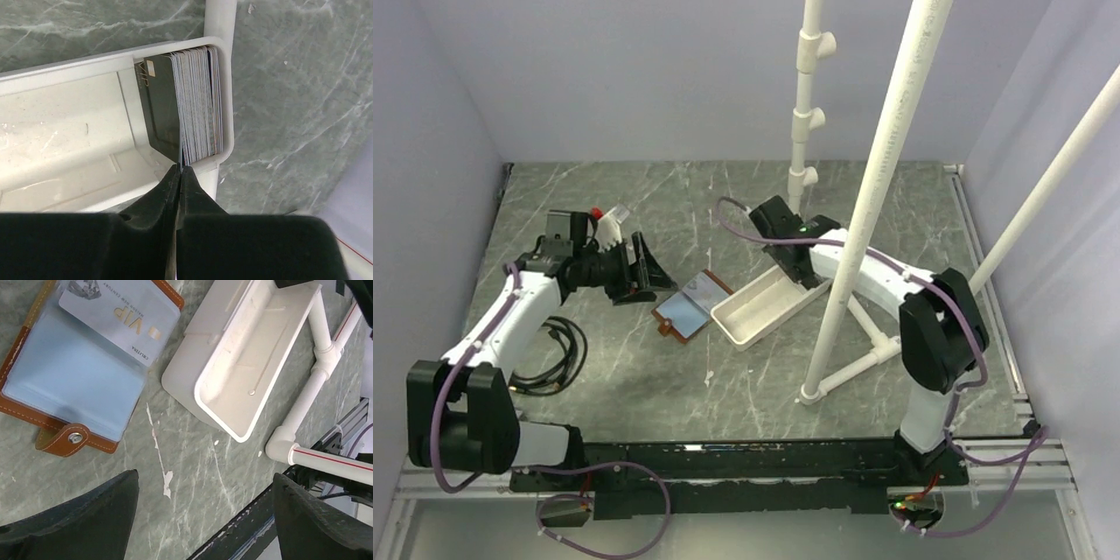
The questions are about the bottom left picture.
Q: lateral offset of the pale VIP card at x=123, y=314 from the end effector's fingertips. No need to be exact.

Left by 7 centimeters.

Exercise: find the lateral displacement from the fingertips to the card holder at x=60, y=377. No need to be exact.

Left by 11 centimeters.

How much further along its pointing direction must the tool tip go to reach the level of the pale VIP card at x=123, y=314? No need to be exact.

15 centimeters.

